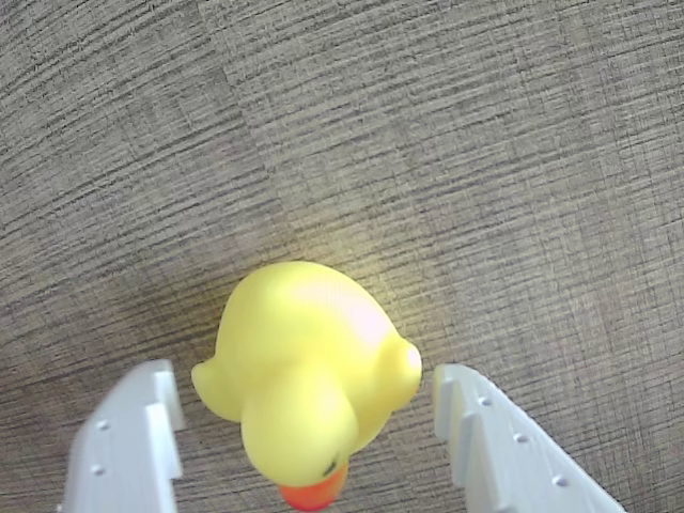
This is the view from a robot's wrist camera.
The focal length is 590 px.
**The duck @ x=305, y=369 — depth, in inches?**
approximately 3.4 inches

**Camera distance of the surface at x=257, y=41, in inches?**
approximately 3.5 inches

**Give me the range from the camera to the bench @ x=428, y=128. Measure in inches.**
approximately 3.7 inches

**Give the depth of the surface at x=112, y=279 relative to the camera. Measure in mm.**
approximately 106 millimeters

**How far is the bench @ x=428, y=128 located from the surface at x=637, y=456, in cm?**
approximately 9.4 centimeters

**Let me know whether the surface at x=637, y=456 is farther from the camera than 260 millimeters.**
no

